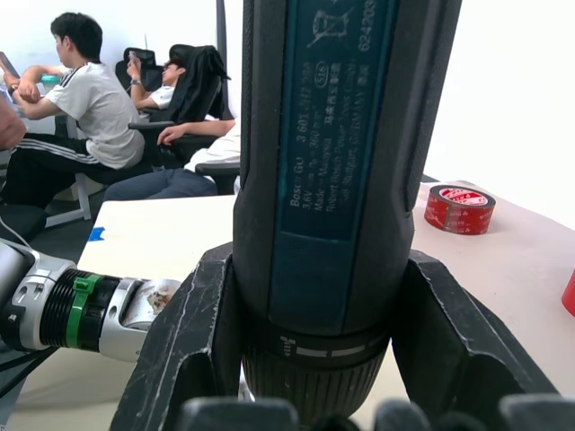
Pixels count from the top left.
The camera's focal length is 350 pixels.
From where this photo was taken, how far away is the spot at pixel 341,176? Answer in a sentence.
Looking through the camera, the spot at pixel 341,176 is about 57 millimetres away.
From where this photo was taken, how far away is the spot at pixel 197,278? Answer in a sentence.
Looking through the camera, the spot at pixel 197,278 is about 69 millimetres away.
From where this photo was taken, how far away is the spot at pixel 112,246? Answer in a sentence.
Looking through the camera, the spot at pixel 112,246 is about 486 millimetres away.
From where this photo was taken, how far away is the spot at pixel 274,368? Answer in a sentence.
Looking through the camera, the spot at pixel 274,368 is about 76 millimetres away.
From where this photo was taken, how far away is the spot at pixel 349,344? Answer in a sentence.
Looking through the camera, the spot at pixel 349,344 is about 70 millimetres away.
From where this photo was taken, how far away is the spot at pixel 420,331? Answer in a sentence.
Looking through the camera, the spot at pixel 420,331 is about 68 millimetres away.
